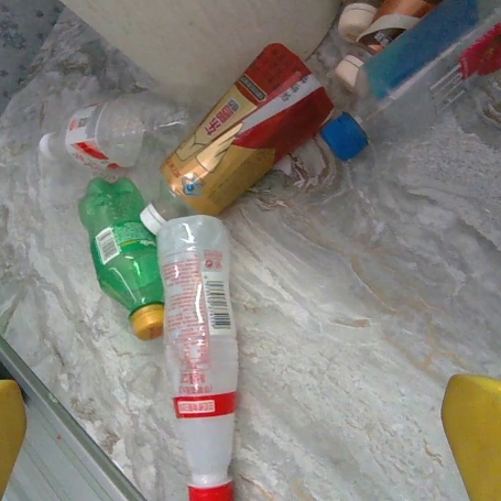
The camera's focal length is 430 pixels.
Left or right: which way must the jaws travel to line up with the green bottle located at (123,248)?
left
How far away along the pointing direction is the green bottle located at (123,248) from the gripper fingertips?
25.0 centimeters
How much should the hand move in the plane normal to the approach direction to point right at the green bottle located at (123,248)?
8.8 centimeters left, then 8.8 centimeters down
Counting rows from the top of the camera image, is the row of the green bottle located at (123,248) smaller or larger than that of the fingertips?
smaller
